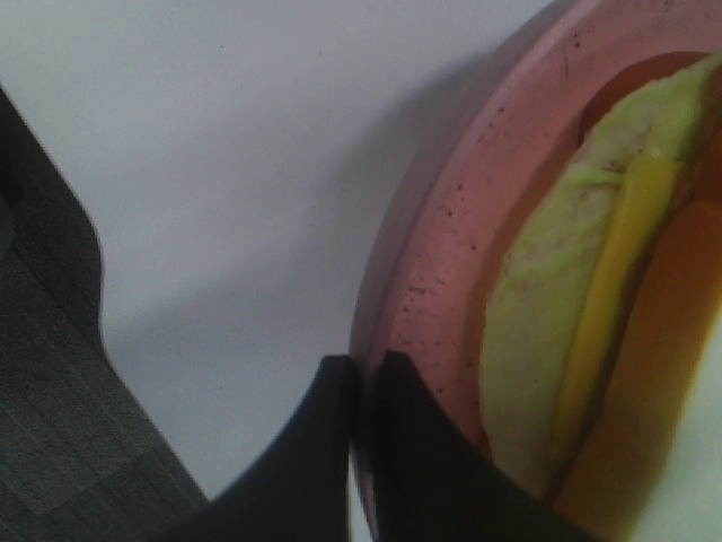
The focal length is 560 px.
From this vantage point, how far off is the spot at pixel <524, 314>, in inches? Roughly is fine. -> 6
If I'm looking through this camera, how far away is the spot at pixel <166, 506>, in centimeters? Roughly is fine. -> 115
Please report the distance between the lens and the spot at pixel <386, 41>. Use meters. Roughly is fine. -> 0.23
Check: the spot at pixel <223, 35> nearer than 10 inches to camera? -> Yes
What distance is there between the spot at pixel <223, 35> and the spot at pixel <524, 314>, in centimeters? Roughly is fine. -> 15
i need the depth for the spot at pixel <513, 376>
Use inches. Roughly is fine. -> 6
